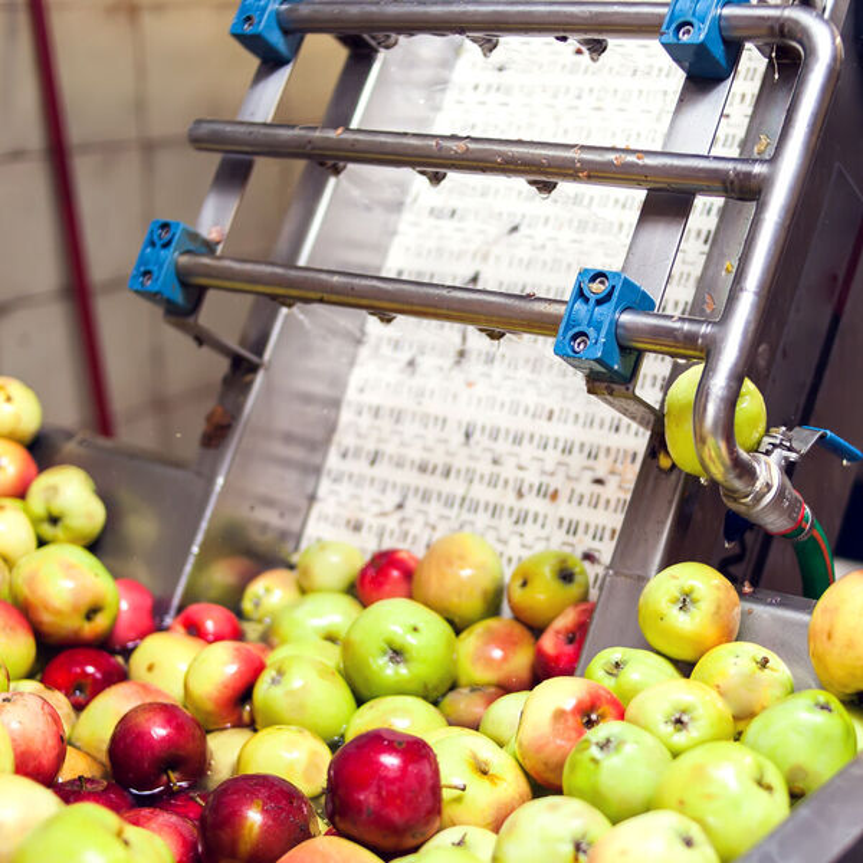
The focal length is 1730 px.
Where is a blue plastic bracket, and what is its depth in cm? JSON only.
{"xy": [600, 325], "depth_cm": 117.5}
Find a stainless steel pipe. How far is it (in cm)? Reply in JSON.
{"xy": [491, 158], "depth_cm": 129.2}
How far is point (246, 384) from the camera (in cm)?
150.1
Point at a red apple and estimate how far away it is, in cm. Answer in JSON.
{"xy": [384, 790], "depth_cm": 107.9}
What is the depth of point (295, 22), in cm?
143.0
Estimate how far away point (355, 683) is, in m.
1.305
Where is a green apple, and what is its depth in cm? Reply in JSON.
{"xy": [804, 738], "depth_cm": 106.3}
